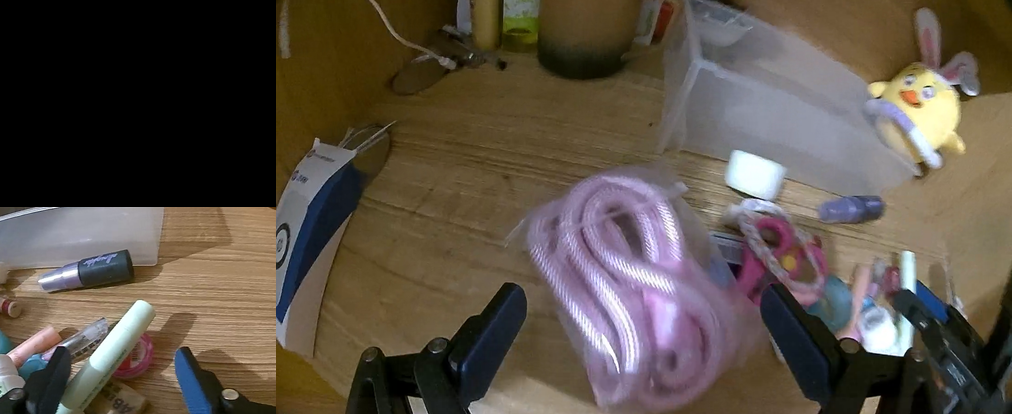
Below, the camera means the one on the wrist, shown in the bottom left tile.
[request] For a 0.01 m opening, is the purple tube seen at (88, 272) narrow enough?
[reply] no
